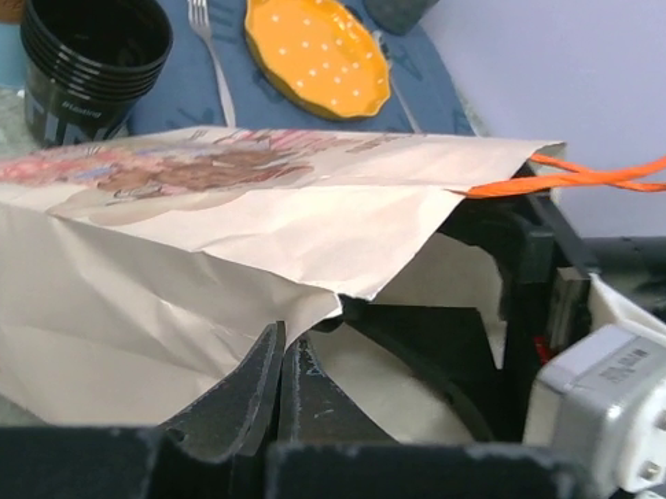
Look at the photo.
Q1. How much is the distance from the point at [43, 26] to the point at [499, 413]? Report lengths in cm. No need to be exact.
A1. about 33 cm

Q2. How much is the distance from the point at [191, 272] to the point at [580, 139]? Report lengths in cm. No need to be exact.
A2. about 77 cm

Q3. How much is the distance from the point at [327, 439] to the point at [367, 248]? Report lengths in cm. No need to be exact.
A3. about 8 cm

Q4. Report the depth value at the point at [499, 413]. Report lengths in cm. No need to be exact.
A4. about 24 cm

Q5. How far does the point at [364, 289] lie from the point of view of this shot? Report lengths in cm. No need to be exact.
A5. about 13 cm

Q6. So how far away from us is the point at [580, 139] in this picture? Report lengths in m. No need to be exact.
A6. about 0.79 m

